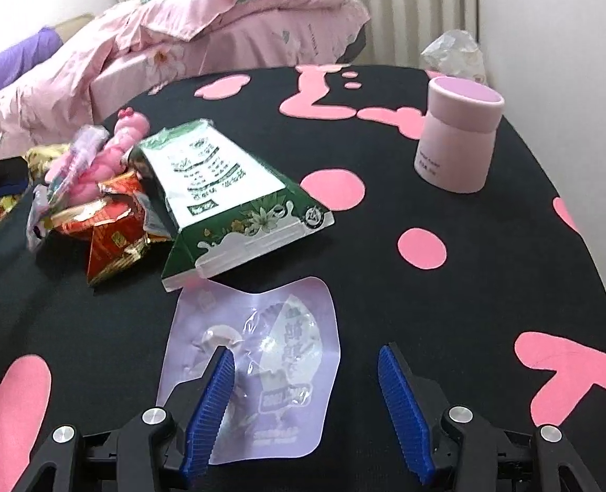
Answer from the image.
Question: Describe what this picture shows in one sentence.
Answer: A gripper with two blue-padded fingers reaches over a black table with pink patches, which holds a flat lilac packet, a green and white carton, some shiny wrapped items and a pink container, with a bed in the background.

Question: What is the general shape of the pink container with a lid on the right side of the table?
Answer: Roughly cylindrical, like a jar

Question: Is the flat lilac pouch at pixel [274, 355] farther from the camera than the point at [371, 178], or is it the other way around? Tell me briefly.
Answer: My answer is the point at [371, 178].

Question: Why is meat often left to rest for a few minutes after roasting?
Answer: Resting helps the meat keep more of its juices when it is cut.

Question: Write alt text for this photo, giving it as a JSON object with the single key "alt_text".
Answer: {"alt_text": "Robot gripper with blue finger pads above a black and pink table holding packets, a carton and a pink container"}

